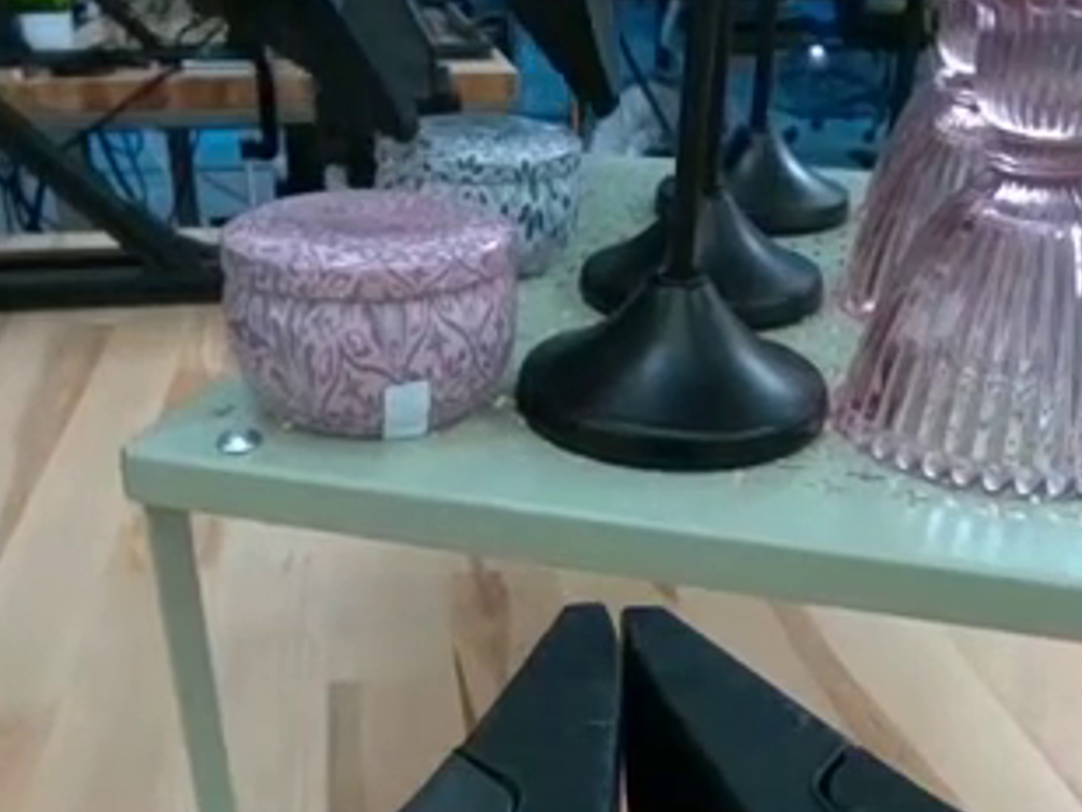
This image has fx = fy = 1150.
Should the camera swing right or left to bring the round lavender holder at (369, 271) toward the centre of the view?
Left
Want the round lavender holder at (369, 271) closer to the image centre? Push it from which side, left or right?
Left
